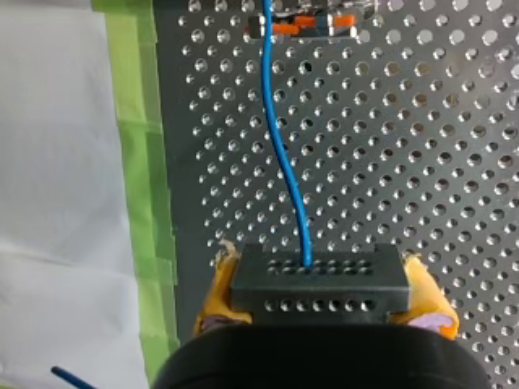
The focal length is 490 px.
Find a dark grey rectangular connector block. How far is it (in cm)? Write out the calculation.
Pixel: (354, 287)
Edges: (232, 284), (407, 284)
Size in pixels = 407 − 232 = 175 px
Physical size ≈ 3.9 cm
Depth = focal length × physical size / size in pixels = 490 × 3.9 / 175 = 10.9 cm
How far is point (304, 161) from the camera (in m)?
0.37
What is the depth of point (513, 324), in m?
0.39
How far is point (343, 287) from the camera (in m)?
0.11
